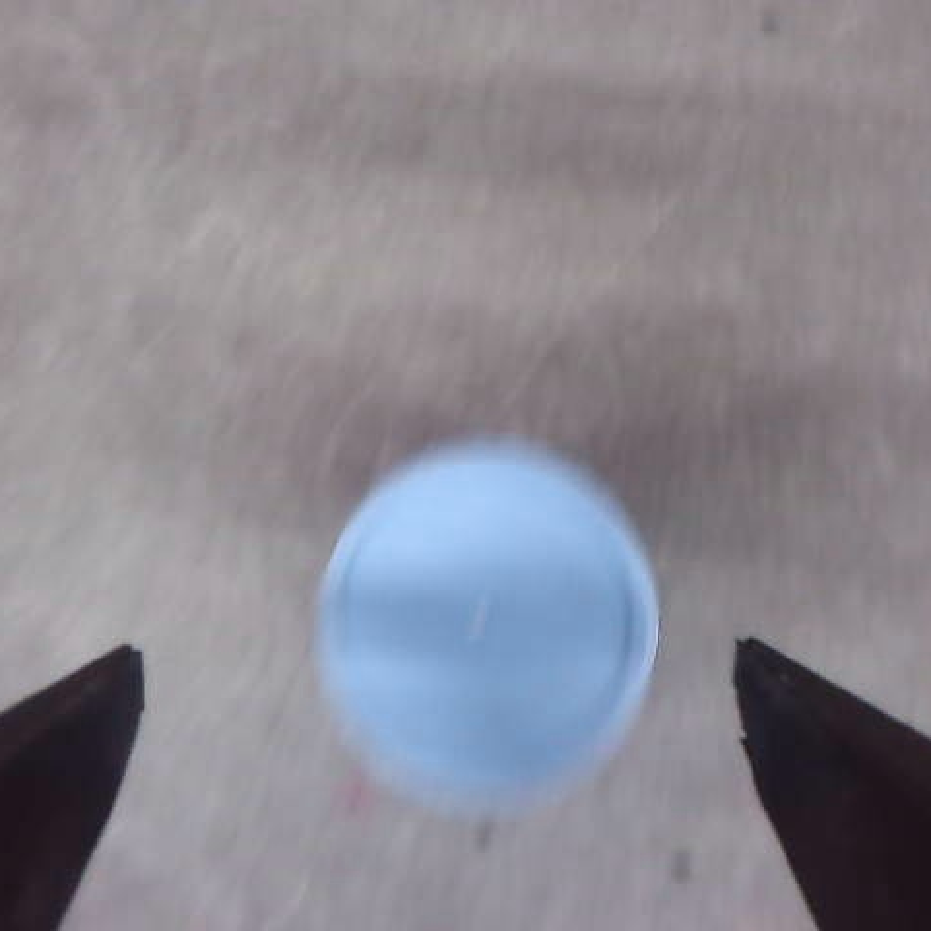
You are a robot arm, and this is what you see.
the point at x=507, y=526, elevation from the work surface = 0.11 meters.
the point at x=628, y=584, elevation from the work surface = 0.11 meters.
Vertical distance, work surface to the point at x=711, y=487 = 0.00 meters.
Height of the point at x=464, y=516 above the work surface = 0.11 meters.
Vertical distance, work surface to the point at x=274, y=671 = 0.00 meters.
